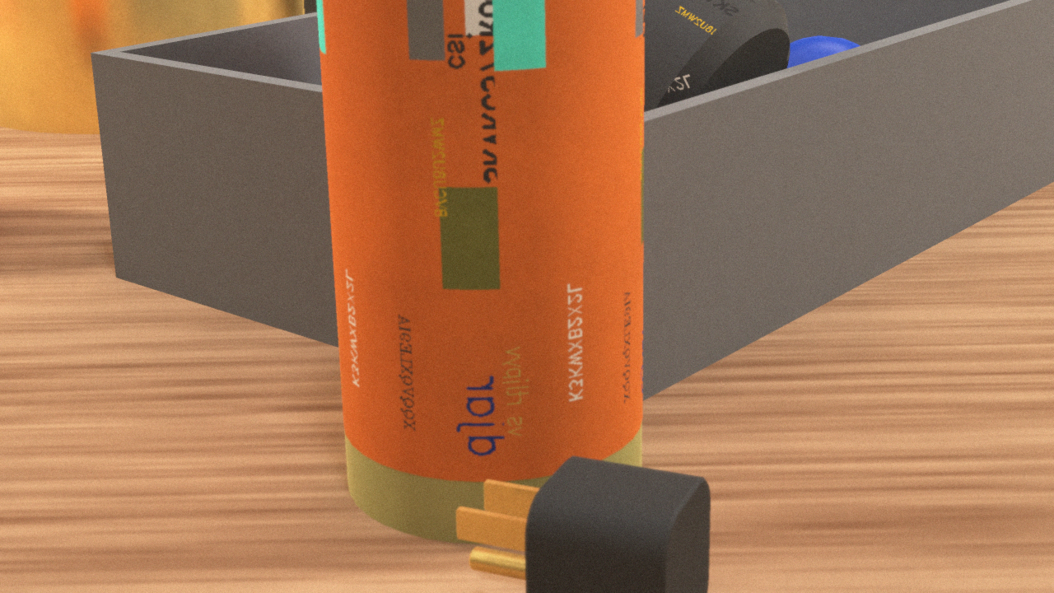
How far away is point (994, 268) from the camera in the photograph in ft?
1.658

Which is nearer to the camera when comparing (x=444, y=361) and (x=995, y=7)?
(x=444, y=361)

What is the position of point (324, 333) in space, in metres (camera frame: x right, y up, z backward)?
(-0.059, -0.011, -0.452)

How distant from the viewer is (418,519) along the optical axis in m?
0.338

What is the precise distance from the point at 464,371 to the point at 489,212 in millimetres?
35

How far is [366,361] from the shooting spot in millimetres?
335

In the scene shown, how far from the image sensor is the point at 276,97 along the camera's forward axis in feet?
1.437

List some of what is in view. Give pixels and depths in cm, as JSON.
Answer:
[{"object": "plug", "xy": [595, 530], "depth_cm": 28.0}]

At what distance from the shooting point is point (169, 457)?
38.1 centimetres

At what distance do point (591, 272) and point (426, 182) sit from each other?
0.040 meters

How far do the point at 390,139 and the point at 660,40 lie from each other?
15.3 centimetres

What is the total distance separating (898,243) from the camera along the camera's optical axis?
0.508m

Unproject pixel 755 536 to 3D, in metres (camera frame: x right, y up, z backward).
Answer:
(0.050, -0.052, -0.337)

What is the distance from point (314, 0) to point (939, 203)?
1.861 ft

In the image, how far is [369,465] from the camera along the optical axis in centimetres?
34.4

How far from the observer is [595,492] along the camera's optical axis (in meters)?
0.287

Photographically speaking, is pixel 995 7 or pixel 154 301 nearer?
pixel 154 301

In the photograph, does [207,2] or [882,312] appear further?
[207,2]
